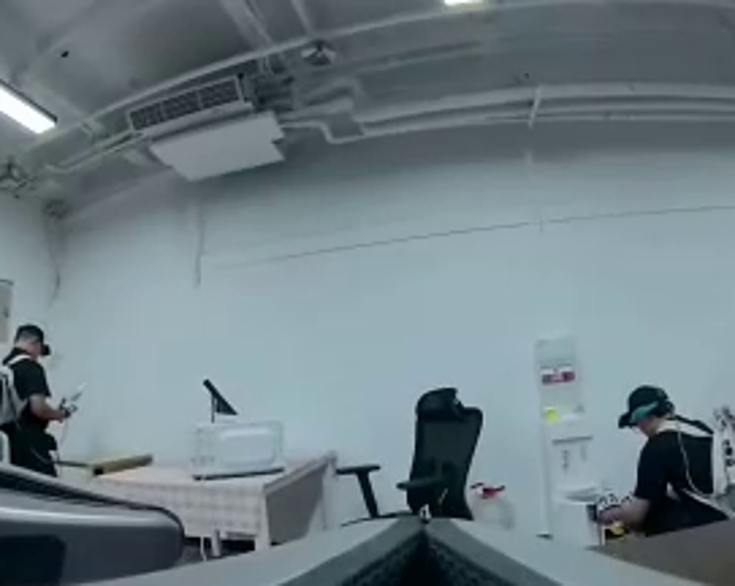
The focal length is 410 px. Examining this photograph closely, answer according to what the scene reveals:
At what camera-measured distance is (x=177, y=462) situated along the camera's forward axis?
2836 millimetres

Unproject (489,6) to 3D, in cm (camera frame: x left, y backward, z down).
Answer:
(-56.0, -177.0, -143.5)

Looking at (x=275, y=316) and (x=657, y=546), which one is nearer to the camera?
(x=657, y=546)

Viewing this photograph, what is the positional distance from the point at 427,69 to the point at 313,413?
8.195ft

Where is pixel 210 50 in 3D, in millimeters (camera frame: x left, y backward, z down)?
(1094, -2561, -1639)

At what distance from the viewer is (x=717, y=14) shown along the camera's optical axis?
2031 mm

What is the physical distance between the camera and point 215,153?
277.1 cm

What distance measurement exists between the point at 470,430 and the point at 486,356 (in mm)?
724

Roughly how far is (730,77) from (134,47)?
167.28 inches

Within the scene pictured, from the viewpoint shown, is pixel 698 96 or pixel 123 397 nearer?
pixel 698 96

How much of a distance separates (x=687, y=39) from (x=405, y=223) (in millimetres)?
2609

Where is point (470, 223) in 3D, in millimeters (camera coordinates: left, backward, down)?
(-686, -2694, -475)

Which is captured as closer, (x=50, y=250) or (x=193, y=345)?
(x=193, y=345)

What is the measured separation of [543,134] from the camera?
8.969ft

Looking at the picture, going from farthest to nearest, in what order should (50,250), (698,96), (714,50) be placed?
(50,250) → (714,50) → (698,96)

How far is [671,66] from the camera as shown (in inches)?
92.39

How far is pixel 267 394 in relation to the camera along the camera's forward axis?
277.6cm

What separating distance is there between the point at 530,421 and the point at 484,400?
1.037 feet

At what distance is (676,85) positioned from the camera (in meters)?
1.994

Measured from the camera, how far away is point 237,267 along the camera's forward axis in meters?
3.063

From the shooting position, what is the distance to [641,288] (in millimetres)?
2285

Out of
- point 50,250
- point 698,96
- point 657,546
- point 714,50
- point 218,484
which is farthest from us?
point 50,250

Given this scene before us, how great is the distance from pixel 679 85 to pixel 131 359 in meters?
4.367
